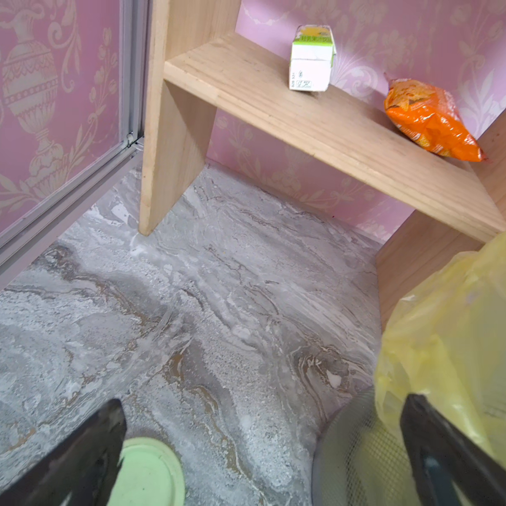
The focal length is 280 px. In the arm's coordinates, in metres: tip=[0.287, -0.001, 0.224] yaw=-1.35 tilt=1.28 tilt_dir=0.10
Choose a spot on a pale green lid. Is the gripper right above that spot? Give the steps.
Pale green lid: at (151, 475)
Where the gripper would land: (170, 495)
Error right in the image ≈ -0.018 m
Error up in the image ≈ 0.011 m
Image right, in the arm's axes = (cos(yaw), sin(yaw)) = (cos(-1.35), sin(-1.35)) = (0.219, -0.976)
Image up, in the arm's axes = (-sin(yaw), cos(yaw)) = (0.976, 0.219)
Move = error right × image right + error up × image up = -0.018 × (0.219, -0.976) + 0.011 × (0.976, 0.219) = (0.007, 0.020) m
Goal = tip + move = (0.287, -0.001) + (0.007, 0.020) = (0.294, 0.019) m
Length of the move = √(0.007² + 0.020²) = 0.021 m
Lined up (within 0.02 m)? 0.021 ≥ 0.02, so no
